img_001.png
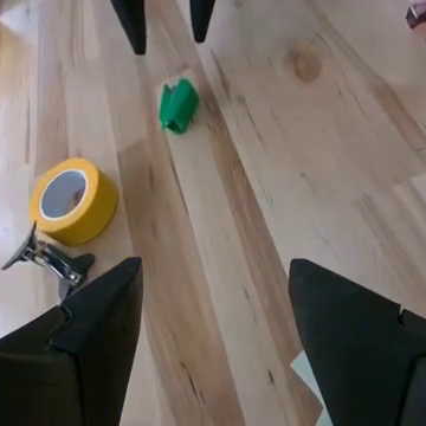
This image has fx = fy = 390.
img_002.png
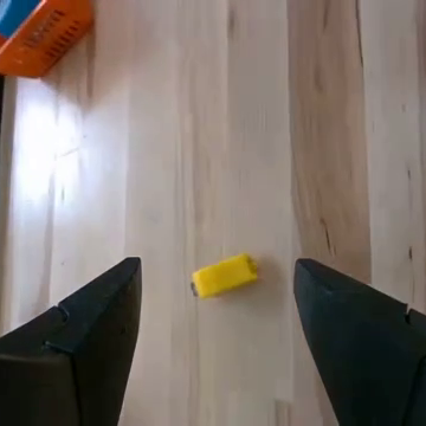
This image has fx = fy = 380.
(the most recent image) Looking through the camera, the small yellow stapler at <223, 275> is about 9.3 in away.
